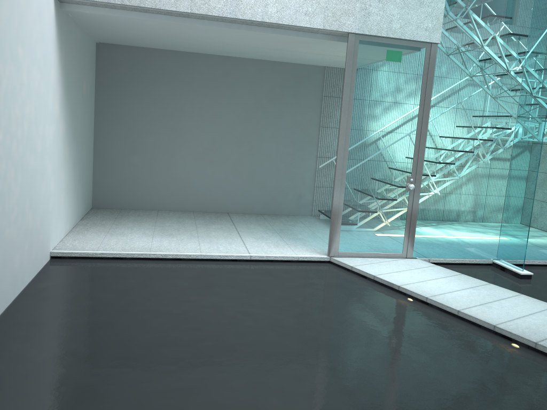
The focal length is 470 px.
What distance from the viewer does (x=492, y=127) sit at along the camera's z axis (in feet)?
15.1

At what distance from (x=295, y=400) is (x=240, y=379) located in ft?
0.99

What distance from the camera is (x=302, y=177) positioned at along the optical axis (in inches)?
251

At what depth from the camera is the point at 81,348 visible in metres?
2.51

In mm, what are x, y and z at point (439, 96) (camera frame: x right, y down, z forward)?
(1565, -863, 4452)

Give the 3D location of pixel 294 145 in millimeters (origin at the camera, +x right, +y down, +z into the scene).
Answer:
(273, -572, 6277)

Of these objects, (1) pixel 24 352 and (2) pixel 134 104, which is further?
(2) pixel 134 104

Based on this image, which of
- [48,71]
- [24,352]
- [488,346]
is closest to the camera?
[24,352]

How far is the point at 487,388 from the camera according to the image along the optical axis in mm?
2418

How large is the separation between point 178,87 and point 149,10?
199cm

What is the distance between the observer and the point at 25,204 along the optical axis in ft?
10.6

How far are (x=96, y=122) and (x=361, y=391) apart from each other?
4.66 metres

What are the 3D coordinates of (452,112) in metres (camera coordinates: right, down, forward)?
(1.70, -0.73, 4.50)

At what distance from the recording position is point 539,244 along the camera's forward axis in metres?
4.91

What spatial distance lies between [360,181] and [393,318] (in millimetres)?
1527

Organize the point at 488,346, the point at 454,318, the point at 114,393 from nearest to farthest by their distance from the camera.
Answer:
the point at 114,393, the point at 488,346, the point at 454,318

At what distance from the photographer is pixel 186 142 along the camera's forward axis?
5992 millimetres

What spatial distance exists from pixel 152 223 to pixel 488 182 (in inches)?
140

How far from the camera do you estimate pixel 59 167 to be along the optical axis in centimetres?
411

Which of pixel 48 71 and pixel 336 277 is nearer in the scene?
pixel 48 71

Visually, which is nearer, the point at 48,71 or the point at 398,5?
the point at 48,71

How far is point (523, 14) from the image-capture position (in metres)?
4.50

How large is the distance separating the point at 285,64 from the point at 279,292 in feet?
11.4
